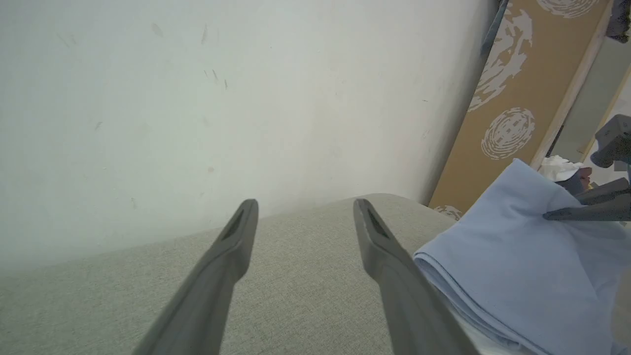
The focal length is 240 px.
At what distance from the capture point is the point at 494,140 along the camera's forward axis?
79.1 cm

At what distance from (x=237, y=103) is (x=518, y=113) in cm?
82.1

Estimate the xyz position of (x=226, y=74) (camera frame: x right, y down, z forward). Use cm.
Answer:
(-14.1, -15.5, 38.9)

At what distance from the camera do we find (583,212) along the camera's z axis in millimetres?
256

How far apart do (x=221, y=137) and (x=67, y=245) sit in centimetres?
28.3

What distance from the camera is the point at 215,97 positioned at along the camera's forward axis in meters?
0.39

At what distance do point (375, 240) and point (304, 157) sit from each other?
0.49 m

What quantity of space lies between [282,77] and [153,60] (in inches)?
8.06

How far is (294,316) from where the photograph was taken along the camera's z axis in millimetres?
220

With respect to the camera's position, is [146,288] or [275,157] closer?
[146,288]

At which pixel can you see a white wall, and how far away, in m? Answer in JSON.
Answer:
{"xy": [197, 98], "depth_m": 0.379}

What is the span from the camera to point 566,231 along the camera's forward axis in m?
0.28

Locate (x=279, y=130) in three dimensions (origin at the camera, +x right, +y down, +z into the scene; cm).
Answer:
(-7.0, -8.1, 49.3)

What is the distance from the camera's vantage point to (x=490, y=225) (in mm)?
304

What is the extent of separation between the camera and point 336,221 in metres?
0.40

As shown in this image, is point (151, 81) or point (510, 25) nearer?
point (151, 81)

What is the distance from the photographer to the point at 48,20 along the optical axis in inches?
9.82

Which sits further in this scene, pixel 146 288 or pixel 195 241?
pixel 195 241
